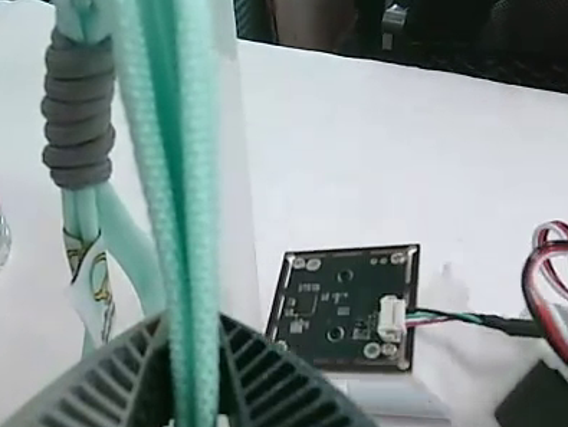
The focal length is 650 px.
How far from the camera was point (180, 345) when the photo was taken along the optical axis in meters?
0.11

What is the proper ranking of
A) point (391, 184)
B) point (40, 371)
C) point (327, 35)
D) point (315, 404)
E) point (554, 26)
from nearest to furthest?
point (315, 404)
point (40, 371)
point (391, 184)
point (554, 26)
point (327, 35)

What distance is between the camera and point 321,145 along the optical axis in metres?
0.43

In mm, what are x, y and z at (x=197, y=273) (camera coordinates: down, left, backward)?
(10, 15, -111)

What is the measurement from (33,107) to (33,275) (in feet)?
0.58

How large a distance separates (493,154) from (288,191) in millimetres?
134

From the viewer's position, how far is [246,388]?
4.19 inches

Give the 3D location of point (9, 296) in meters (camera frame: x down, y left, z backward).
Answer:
(0.044, 0.146, -0.335)

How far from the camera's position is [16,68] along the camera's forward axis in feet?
1.68

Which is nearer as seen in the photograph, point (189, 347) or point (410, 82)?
point (189, 347)

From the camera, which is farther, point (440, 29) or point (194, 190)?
point (440, 29)

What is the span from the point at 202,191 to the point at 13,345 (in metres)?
0.25

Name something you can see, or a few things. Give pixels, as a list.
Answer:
- mint green pouch (179,137)

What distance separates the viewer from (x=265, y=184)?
402 millimetres

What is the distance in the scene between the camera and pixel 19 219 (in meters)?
0.38

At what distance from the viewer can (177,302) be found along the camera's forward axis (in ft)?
0.37

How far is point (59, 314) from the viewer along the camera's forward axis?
1.073ft

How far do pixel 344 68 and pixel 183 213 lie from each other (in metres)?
0.41
